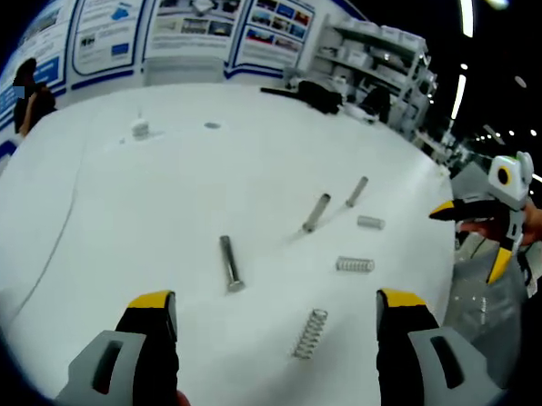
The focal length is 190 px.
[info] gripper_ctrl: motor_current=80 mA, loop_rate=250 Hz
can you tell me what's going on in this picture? a gripper with yellow-tipped black fingers is held over a white table with a few metal springs and pins scattered on it, with posters and shelves in the background.
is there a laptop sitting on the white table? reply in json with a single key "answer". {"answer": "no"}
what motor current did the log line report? 80 mA
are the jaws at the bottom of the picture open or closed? open
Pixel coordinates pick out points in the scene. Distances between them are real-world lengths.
need distance the spot at (317,50) to the spot at (405,282)
Reply in plain English. The distance separating the spot at (317,50) and the spot at (405,282) is roughly 3084 millimeters.
Which has more distance from the camera: the spot at (231,363) or the spring at (311,333)? Reply in plain English. Comparing the spring at (311,333) with the spot at (231,363), the object at greater depth is the spring at (311,333).
Estimate depth: the spot at (263,339). Reply in plain English. The estimated depth of the spot at (263,339) from the camera is 138 millimeters.
